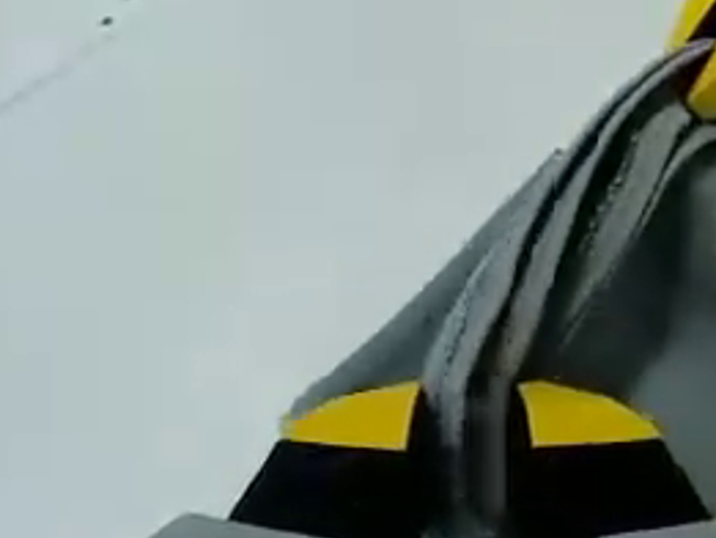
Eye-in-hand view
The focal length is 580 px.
farthest of the point at (445,26) and the point at (157,451) = the point at (445,26)
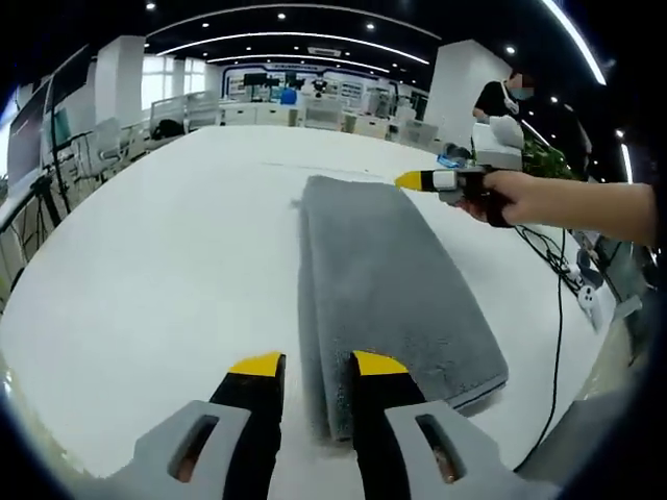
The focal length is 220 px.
farthest of the point at (324,191) and the point at (296,108) = the point at (296,108)
